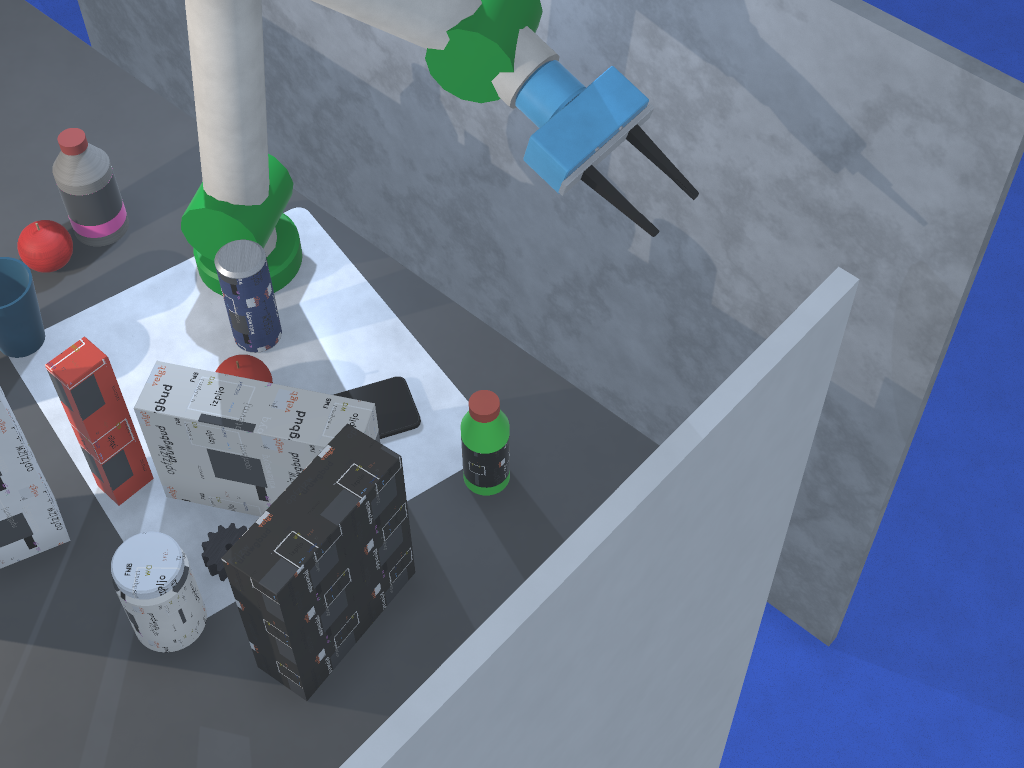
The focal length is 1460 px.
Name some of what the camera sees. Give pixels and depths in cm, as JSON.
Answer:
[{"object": "jar", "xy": [158, 591], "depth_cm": 130.5}]

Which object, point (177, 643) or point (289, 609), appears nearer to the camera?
point (289, 609)

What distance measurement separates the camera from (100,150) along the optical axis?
1642 mm

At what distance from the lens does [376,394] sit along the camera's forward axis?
1564 mm

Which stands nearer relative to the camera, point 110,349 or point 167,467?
point 167,467

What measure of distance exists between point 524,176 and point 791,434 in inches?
30.30

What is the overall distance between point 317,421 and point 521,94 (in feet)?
1.230

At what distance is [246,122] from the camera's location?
1.464 meters

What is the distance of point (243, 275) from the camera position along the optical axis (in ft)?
4.927

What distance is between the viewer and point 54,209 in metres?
1.737

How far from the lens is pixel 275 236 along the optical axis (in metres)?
1.652

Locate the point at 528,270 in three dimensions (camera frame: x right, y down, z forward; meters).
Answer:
(0.024, -0.162, 2.086)

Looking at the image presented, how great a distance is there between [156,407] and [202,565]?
0.179 meters

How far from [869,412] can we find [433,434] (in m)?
0.548

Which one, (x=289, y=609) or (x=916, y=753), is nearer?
(x=289, y=609)

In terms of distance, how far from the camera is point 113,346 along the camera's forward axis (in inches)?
63.57

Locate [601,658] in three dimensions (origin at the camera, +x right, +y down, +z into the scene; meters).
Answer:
(0.073, 0.225, 1.201)

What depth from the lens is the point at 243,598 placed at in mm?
1260
